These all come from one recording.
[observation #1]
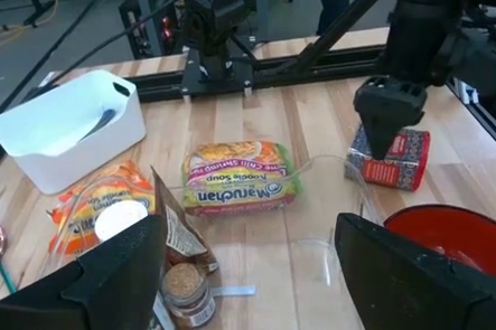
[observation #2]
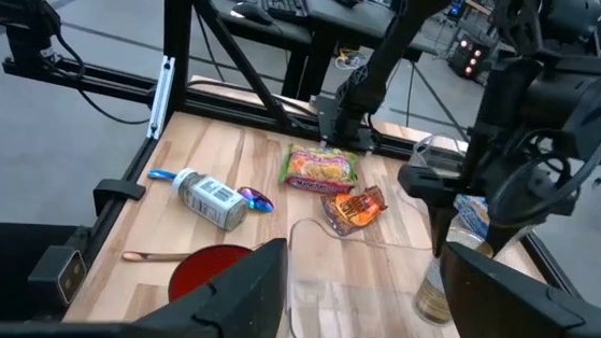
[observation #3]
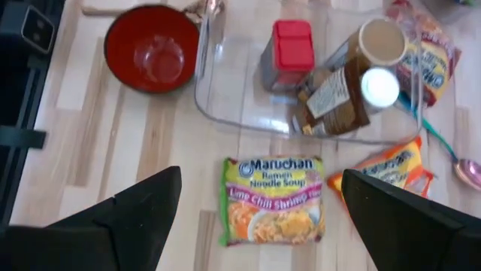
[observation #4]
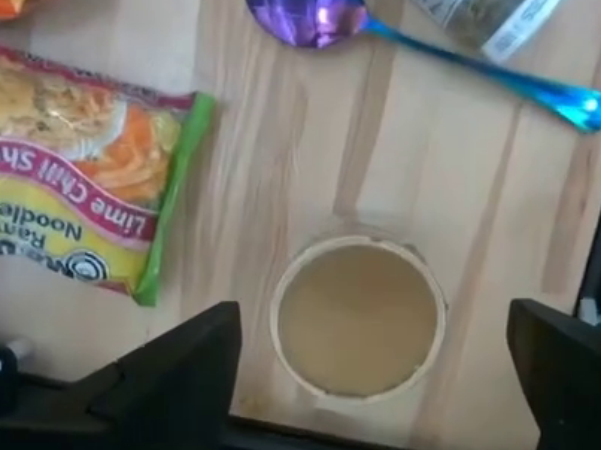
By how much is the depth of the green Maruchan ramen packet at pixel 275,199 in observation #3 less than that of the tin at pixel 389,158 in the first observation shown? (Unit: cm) 10.4cm.
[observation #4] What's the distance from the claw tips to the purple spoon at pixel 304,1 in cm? 18.9cm.
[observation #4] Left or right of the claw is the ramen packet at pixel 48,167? Left.
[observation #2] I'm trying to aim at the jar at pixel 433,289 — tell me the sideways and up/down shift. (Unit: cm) Right 10.5cm / down 18.8cm.
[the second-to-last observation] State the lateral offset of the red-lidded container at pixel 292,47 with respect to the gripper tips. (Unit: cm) Right 5.1cm.
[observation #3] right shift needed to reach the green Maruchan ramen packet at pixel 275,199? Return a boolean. True
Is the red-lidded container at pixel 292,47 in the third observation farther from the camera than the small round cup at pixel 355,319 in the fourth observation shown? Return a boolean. True
